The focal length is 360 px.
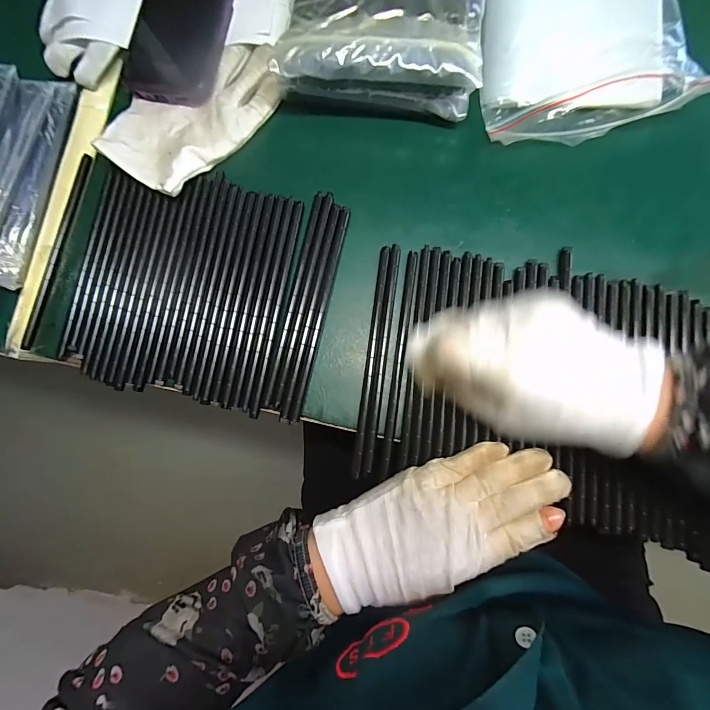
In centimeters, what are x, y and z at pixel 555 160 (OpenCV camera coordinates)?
(15.7, -15.2, 28.1)

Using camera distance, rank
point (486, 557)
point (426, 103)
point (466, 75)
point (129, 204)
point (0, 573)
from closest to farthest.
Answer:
point (486, 557) < point (466, 75) < point (426, 103) < point (129, 204) < point (0, 573)

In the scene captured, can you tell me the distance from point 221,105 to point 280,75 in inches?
2.64

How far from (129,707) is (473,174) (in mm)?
423

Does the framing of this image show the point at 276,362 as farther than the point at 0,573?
No

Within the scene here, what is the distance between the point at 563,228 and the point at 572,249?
19 mm

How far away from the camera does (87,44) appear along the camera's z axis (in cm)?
31.5

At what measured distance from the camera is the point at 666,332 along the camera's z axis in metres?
0.252

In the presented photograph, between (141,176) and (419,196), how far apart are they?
22.9cm

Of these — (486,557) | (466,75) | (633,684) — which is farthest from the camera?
(466,75)

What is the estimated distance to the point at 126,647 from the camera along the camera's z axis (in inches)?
8.51

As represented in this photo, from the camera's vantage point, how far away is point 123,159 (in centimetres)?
29.4

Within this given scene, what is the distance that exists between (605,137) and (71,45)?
45.8cm

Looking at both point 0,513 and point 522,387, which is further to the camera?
point 0,513

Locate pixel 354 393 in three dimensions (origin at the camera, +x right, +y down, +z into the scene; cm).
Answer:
(0.0, 2.9, 27.2)

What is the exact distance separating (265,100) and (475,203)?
19.5 centimetres

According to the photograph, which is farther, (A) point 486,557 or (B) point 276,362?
(B) point 276,362

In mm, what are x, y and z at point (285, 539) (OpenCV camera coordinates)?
(-45, 120, 232)

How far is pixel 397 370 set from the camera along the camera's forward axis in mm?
267

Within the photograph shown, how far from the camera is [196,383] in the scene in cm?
27.7

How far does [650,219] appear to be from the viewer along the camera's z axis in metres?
0.268

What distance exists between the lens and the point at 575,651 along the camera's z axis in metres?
0.178

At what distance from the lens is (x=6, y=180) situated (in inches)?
11.29
